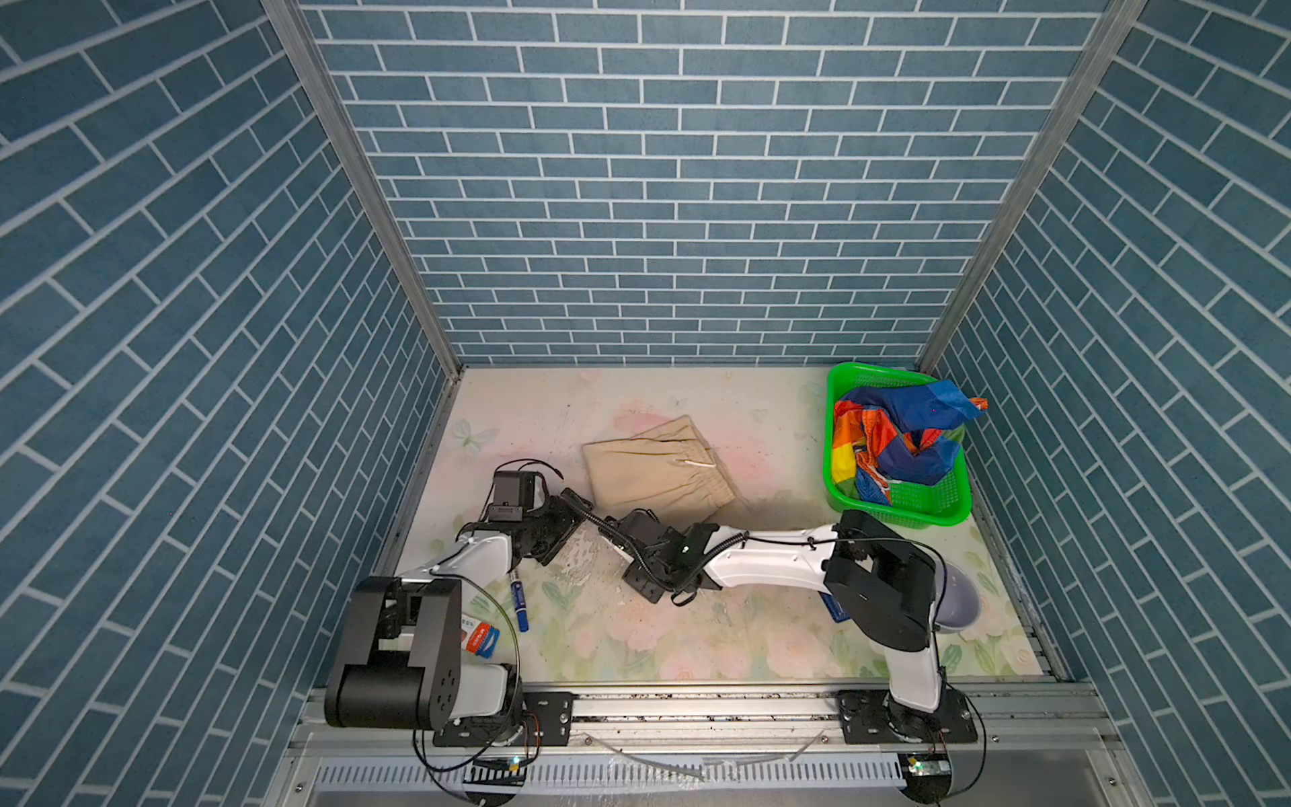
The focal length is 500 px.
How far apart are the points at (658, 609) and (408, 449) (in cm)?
64.6
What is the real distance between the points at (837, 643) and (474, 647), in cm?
60.2
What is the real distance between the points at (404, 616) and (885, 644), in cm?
48.8
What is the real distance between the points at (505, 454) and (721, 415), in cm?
49.0
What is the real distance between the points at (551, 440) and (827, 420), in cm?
59.5
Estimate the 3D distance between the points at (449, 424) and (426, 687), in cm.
79.5
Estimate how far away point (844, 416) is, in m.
1.023
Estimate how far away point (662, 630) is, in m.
0.842
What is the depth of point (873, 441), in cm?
96.8
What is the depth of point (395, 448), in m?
1.029
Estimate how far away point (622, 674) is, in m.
0.797
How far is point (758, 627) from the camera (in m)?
0.846
